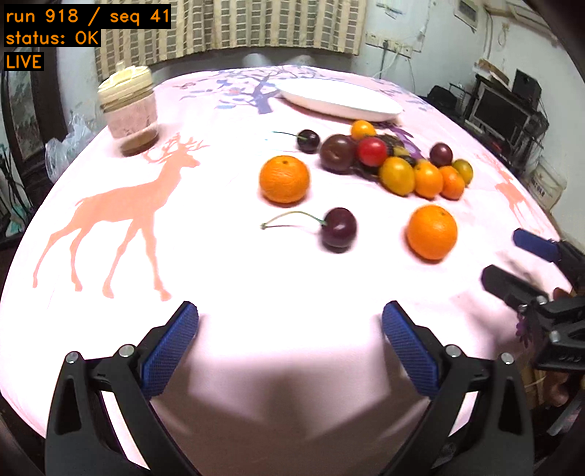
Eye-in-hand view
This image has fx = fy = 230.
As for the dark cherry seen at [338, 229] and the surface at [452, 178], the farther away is the surface at [452, 178].
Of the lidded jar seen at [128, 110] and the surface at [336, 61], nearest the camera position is the lidded jar seen at [128, 110].
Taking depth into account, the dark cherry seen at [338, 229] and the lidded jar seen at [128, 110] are 28.5 centimetres apart.
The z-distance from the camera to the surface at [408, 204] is 20.2 centimetres.
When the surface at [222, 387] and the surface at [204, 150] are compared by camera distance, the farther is the surface at [204, 150].
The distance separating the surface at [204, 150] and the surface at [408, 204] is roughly 23.6 centimetres.
